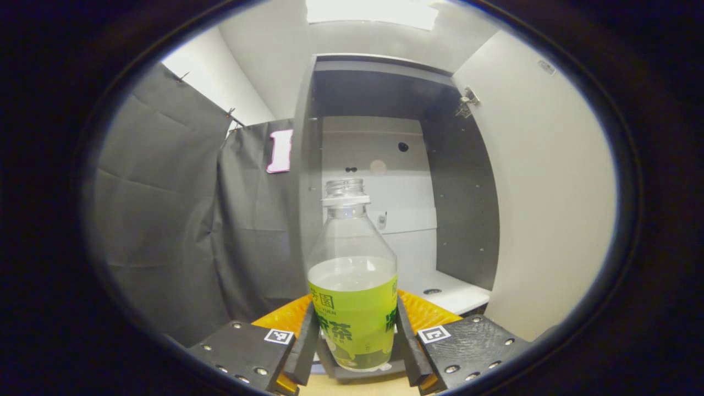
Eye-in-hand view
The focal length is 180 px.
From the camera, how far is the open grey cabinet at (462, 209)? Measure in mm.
299 mm.
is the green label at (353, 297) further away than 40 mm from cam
Yes.
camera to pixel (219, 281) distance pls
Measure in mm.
Roughly 540 mm from the viewpoint.
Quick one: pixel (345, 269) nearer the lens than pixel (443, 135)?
Yes.
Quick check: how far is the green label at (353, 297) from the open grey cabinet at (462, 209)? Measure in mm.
It comes to 312 mm.
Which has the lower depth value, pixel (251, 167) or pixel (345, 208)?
Pixel (345, 208) is in front.
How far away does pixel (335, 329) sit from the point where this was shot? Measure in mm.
About 84 mm from the camera.
